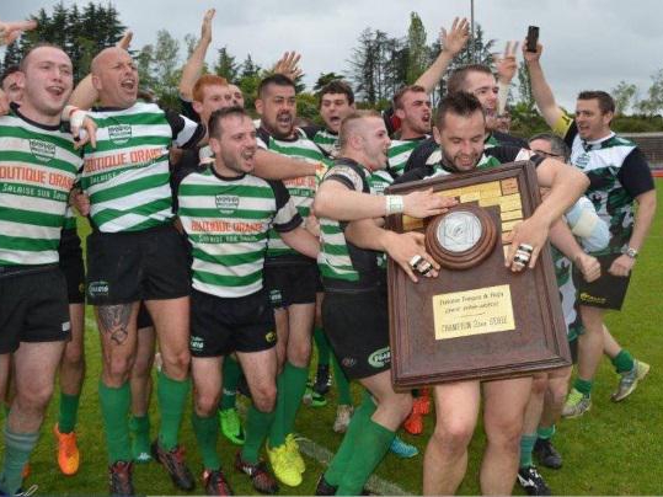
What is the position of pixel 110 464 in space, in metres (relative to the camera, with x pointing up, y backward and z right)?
(-1.25, -4.02, -1.28)

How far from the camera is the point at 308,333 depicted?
4.77 metres

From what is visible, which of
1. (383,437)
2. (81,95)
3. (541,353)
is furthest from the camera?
(81,95)

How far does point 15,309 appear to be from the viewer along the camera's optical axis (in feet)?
11.8

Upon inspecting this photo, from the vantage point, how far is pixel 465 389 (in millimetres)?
3040

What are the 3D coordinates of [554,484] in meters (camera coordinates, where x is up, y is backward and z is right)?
(-1.44, -4.15, 1.36)

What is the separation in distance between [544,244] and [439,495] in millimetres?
1231

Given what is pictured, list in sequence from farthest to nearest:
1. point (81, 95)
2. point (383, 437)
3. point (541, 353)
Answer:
point (81, 95) → point (383, 437) → point (541, 353)

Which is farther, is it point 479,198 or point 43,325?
point 43,325

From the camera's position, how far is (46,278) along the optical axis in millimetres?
3735

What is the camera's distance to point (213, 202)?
404cm

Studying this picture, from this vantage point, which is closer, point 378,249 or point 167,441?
point 378,249

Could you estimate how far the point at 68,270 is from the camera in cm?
453

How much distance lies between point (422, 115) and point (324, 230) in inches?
57.5

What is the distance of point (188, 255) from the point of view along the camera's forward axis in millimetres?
4223

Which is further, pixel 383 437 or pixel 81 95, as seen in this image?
pixel 81 95

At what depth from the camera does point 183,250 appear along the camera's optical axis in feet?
13.7

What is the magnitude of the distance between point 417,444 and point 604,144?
2641 mm

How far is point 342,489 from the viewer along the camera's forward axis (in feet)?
11.7

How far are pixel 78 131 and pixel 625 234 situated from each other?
3.99 meters

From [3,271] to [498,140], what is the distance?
3003 millimetres

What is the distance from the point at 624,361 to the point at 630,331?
229 cm

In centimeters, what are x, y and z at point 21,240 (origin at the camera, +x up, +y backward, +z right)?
(4, -364, -162)
